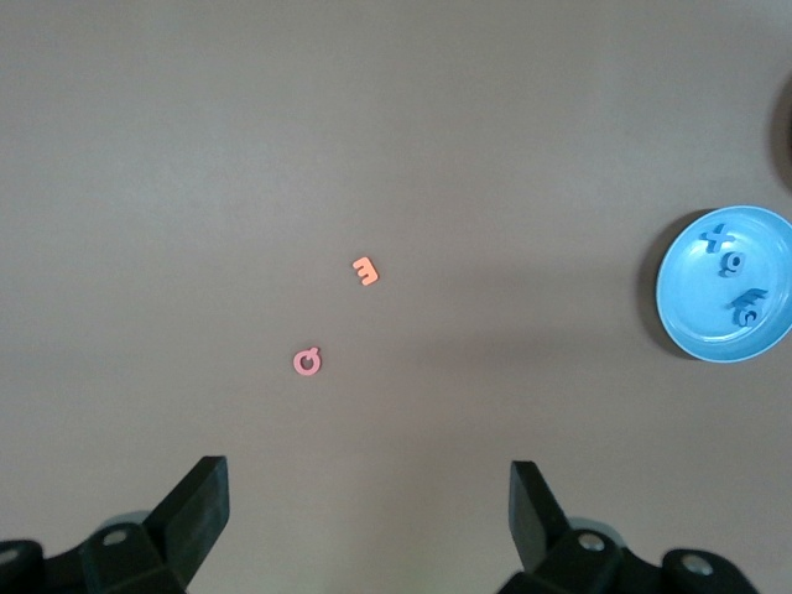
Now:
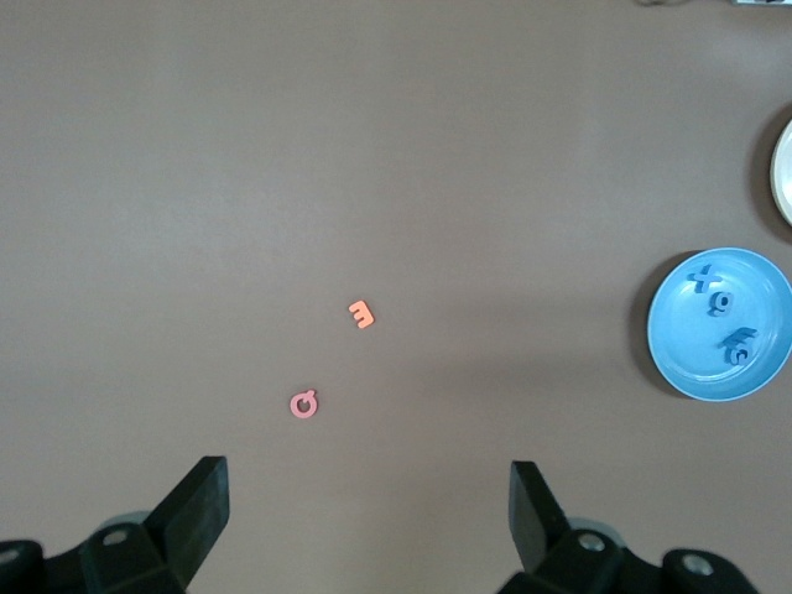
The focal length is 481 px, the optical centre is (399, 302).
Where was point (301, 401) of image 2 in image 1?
[304, 358]
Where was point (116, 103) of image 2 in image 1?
[108, 46]
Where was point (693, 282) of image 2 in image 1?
[705, 242]
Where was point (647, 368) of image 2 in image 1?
[655, 329]
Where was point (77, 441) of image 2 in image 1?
[80, 397]
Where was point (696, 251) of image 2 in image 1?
[710, 209]
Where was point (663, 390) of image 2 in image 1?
[670, 351]
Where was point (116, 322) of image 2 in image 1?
[116, 277]
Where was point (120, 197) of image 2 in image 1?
[116, 147]
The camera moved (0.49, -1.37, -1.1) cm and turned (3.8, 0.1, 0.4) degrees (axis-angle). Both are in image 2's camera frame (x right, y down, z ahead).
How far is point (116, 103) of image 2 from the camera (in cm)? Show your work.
In image 1: (108, 46)
Lens distortion: small
With the camera's turn undone = (108, 46) rotated by (-3.8, -0.1, -0.4) degrees = (115, 87)
Parallax in y = 87 - 103 = -16 px
Pixels from centre = 87 - 302 = -215 px
Depth = (focal length * move down - pixels from centre * move ahead) / parallax = (481 * (-1.37) - (-215) * (-1.1)) / (-16) = (-658.97 - 236.5) / (-16) = -895.47 / (-16) = 56.0 cm
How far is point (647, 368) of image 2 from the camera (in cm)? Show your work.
In image 1: (655, 329)
Lens distortion: small
With the camera's turn undone = (655, 329) rotated by (-3.8, -0.1, -0.4) degrees = (656, 359)
Parallax in x = 656 - 647 = 9 px, too small to triangulate
Depth by eye: about 63.3 cm
